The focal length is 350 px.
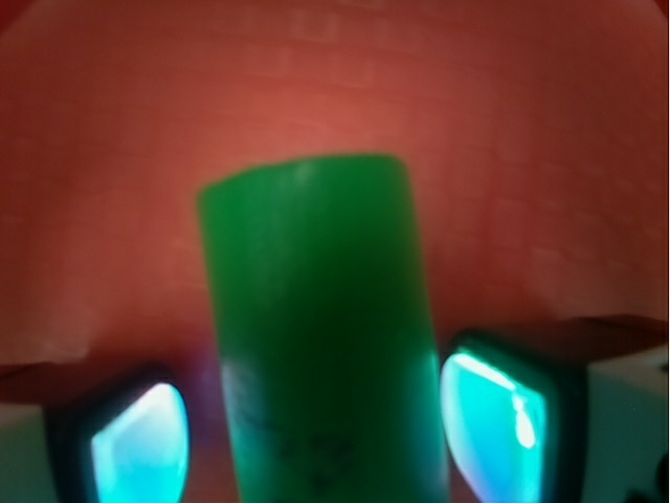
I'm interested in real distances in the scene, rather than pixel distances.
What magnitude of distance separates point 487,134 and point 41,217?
0.102 meters

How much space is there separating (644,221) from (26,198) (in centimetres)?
14.5

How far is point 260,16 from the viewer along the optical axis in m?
0.074

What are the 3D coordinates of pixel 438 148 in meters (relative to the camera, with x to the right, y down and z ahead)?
(0.026, -0.024, 0.075)

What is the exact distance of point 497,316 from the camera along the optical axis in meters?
0.075

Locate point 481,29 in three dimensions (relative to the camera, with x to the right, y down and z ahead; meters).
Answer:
(0.037, -0.051, 0.074)

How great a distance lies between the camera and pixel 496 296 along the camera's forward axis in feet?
0.247

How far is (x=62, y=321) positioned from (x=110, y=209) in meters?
0.028

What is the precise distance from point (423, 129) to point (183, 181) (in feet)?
0.176

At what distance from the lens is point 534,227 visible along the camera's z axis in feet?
0.245

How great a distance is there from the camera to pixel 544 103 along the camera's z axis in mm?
74

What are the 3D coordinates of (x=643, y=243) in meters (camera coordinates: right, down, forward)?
(0.076, -0.003, 0.074)

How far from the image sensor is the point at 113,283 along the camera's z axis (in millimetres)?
75

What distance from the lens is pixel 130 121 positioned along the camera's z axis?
7.4cm

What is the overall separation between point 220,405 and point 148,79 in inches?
2.93

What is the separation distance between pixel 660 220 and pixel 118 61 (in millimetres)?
132

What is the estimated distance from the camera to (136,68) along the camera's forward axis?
0.074 meters

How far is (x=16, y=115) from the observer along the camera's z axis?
0.074 metres
